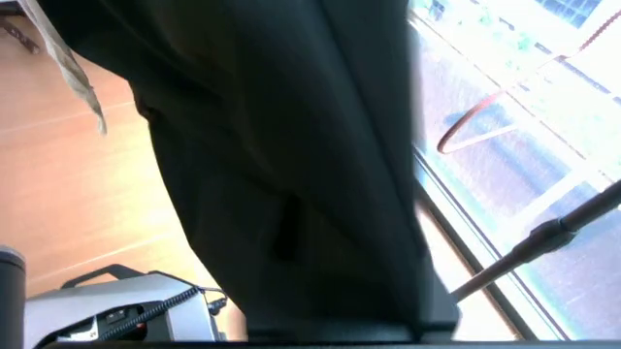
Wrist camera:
The surface at column 528, row 211 is how far from the camera? Answer: Approximately 38.0 inches.
I'd like the distance from the camera to the surface at column 130, row 263. Answer: Somewhere near 42.5 inches.
Can you see whether the surface at column 134, row 318 or the surface at column 462, row 149 is farther from the camera? Answer: The surface at column 462, row 149, by depth.
Could you work out the distance between the surface at column 528, row 211 and the surface at column 37, row 216? Answer: Around 66.3 inches.
Compute the depth of the surface at column 551, row 231 in camera coordinates. Answer: Roughly 16.0 inches from the viewpoint.
Depth to the surface at column 525, row 170, please. Answer: Maybe 36.5 inches.
